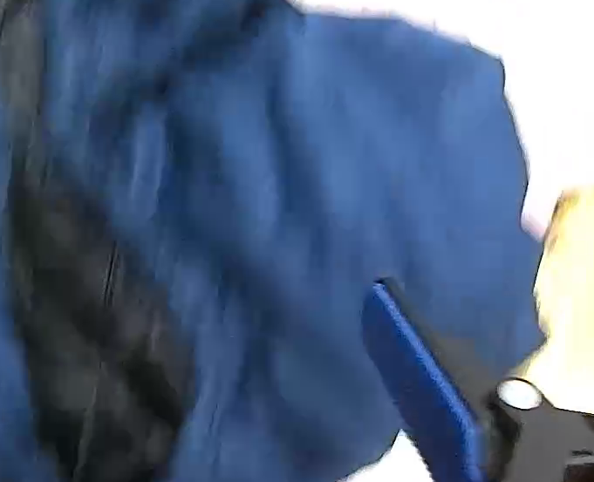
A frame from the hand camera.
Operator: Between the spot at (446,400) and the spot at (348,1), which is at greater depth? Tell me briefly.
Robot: The spot at (348,1).
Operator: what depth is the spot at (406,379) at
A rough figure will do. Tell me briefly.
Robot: Approximately 10 centimetres.
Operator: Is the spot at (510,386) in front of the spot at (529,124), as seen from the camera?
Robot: yes
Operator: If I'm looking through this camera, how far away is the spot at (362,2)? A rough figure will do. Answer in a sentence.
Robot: It's 35 centimetres away.
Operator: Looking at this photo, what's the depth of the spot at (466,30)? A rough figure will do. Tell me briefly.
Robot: Looks like 36 centimetres.
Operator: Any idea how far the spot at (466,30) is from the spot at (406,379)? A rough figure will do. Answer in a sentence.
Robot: My estimate is 33 centimetres.
